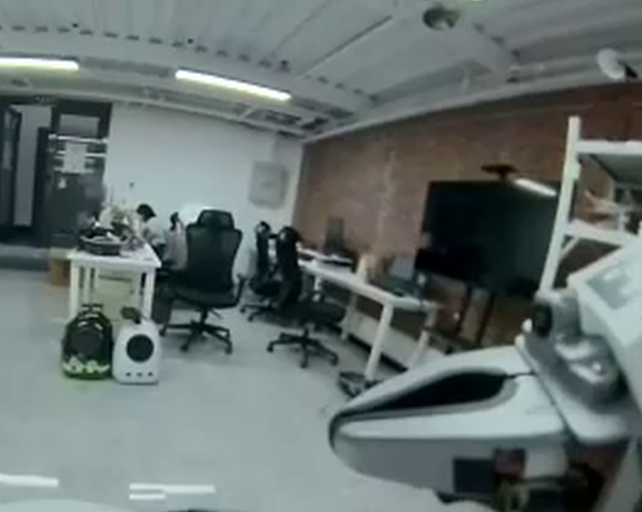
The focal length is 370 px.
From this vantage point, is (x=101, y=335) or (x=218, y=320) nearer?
(x=101, y=335)

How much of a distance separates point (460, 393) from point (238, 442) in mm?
1759

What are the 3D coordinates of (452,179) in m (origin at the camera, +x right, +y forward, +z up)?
(1.165, 3.467, 0.679)

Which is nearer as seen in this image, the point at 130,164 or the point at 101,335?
the point at 101,335

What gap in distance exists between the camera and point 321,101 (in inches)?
170.80

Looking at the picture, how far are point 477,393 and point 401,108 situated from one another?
4272 millimetres

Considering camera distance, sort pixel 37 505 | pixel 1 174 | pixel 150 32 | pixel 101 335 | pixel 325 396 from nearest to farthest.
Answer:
1. pixel 37 505
2. pixel 101 335
3. pixel 325 396
4. pixel 150 32
5. pixel 1 174

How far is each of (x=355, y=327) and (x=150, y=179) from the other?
3.313 m

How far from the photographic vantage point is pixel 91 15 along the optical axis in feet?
8.721

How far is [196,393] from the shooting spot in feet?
6.660

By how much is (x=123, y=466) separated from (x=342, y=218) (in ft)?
12.066

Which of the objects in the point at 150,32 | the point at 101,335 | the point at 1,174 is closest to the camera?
the point at 101,335

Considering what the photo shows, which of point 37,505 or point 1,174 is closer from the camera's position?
point 37,505

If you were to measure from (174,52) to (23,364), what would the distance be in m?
3.311

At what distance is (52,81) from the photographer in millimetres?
3687

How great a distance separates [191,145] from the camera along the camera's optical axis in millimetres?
4962

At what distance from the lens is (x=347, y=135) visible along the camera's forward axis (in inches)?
194.40

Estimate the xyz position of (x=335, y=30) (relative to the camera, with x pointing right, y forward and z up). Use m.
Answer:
(0.226, 3.127, 1.903)

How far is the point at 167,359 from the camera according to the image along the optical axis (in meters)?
2.392

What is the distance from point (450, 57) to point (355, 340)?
283.6 centimetres

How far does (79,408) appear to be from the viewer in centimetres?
146.4

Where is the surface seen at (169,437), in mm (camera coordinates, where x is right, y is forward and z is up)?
(-675, 1504, -865)

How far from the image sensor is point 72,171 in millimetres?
4308
